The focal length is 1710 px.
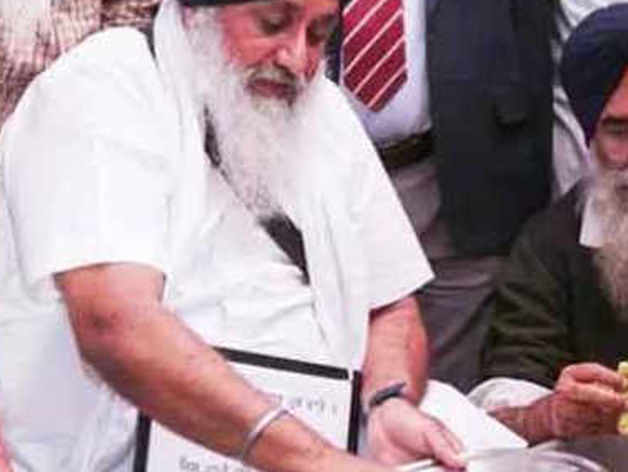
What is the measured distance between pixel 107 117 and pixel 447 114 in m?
0.89

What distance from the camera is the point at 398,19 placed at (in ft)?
8.67

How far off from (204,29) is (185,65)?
0.18 ft

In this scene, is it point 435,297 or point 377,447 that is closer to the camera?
point 377,447

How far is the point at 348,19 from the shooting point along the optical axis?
2.62m

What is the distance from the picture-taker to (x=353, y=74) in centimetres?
263

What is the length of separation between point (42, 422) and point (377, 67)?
94cm

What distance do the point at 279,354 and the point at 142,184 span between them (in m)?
0.25

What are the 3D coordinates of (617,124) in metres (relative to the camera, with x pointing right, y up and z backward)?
(0.43, 0.16, -2.44)

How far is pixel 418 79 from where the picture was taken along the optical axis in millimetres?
2663

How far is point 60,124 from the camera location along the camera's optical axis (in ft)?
6.21

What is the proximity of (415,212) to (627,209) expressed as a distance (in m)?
0.44

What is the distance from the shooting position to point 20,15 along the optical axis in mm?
2250

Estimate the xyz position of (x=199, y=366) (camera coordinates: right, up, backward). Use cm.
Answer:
(-11, -13, -169)

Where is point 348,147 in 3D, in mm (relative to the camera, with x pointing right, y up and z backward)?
(44, 110, -2133)

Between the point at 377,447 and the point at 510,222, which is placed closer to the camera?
the point at 377,447

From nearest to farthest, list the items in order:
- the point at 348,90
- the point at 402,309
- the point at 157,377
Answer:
the point at 157,377
the point at 402,309
the point at 348,90

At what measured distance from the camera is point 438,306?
2738 millimetres

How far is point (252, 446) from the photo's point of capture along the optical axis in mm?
1648

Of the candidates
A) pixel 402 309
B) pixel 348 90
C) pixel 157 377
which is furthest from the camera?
pixel 348 90

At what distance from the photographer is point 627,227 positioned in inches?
93.9

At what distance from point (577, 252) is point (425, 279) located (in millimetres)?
352

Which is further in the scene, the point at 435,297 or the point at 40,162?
the point at 435,297
